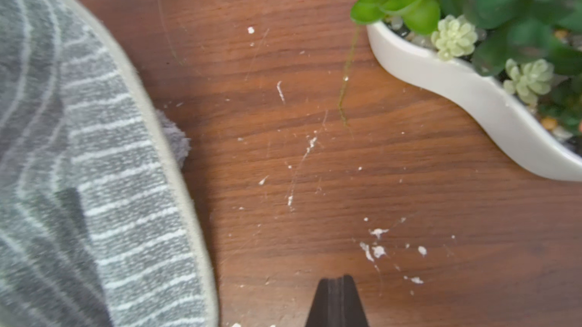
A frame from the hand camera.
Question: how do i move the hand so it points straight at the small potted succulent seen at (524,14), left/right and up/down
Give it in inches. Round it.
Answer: 3 inches to the right and 3 inches up.

